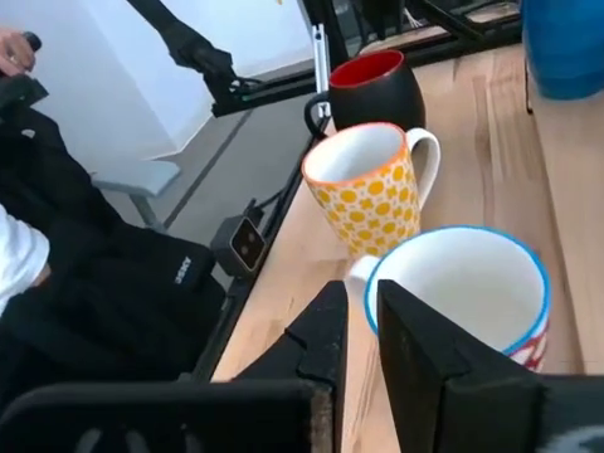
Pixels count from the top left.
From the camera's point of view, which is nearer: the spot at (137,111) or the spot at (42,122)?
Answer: The spot at (42,122).
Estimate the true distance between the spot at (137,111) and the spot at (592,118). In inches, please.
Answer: About 120.7 in.
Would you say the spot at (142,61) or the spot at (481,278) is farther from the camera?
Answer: The spot at (142,61).
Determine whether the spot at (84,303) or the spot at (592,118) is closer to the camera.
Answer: The spot at (592,118).
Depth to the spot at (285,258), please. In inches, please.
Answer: About 16.8 in.
